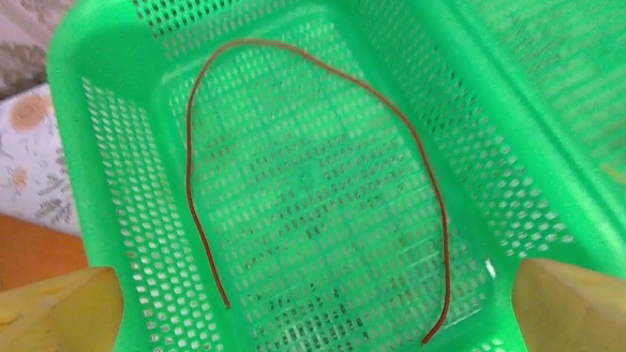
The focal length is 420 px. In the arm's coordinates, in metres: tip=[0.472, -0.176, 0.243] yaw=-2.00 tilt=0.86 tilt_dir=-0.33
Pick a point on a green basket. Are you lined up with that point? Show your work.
Green basket: pixel (315, 200)
Where the gripper would land, going straight down: (353, 301)
Error right in the picture ≈ -0.026 m
Error up in the picture ≈ 0.075 m
Picture right, in the arm's axes = (cos(yaw), sin(yaw)) = (cos(-2.00), sin(-2.00)) = (-0.416, -0.909)
Picture up, in the arm's axes = (-sin(yaw), cos(yaw)) = (0.909, -0.416)
Move = error right × picture right + error up × picture up = -0.026 × (-0.416, -0.909) + 0.075 × (0.909, -0.416) = (0.079, -0.008) m
Goal = tip + move = (0.472, -0.176) + (0.079, -0.008) = (0.551, -0.184) m
Distance to move = √(0.079² + (-0.008)²) = 0.079 m
Lined up (within 0.02 m)? 0.079 ≥ 0.02, so no
